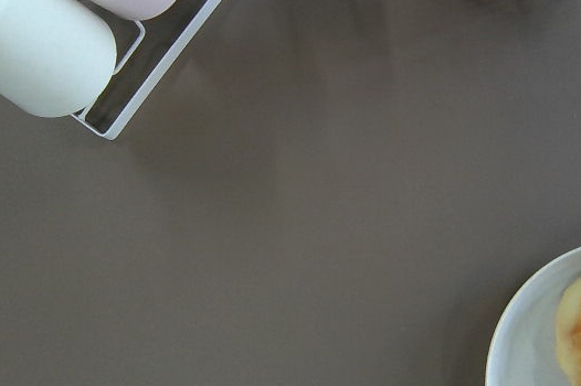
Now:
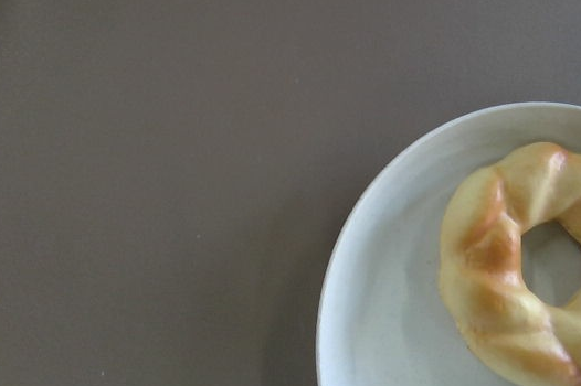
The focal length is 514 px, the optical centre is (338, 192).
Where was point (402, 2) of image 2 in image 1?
[519, 165]
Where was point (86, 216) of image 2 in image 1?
[340, 320]
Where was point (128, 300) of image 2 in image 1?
[369, 368]
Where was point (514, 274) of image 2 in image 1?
out of view
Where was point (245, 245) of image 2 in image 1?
[433, 332]
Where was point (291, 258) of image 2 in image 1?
[460, 339]
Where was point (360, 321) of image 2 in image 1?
[507, 377]
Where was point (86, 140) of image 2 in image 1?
[334, 274]
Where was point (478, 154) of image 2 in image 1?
[577, 268]
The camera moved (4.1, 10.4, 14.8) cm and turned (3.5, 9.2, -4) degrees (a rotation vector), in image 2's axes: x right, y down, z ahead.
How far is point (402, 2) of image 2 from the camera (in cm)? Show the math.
Match in image 1: (519, 165)
Lens distortion: small
Corrected for the turn = (519, 165) rotated by (-3.5, -9.2, 4) degrees = (431, 206)
Shift in y = 206 - 2 = 204 px
Pixels from centre = 206 - 192 = 14 px
Depth = (focal length * move down - pixels from centre * move ahead) / shift = (514 * 10.4 - 14 * 14.8) / 204 = (5345.6 - 207.2) / 204 = 5138.4 / 204 = 25.2 cm
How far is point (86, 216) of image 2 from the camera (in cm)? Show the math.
Match in image 1: (340, 320)
Lens distortion: small
Corrected for the turn = (340, 320) rotated by (-3.5, -9.2, 4) degrees = (246, 353)
Shift in x = 246 - 86 = 160 px
Pixels from centre = 246 - 338 = -92 px
Depth = (focal length * move right - pixels from centre * move ahead) / shift = (514 * 4.1 - (-92) * 14.8) / 160 = (2107.4 - (-1361.6)) / 160 = 3469 / 160 = 21.7 cm
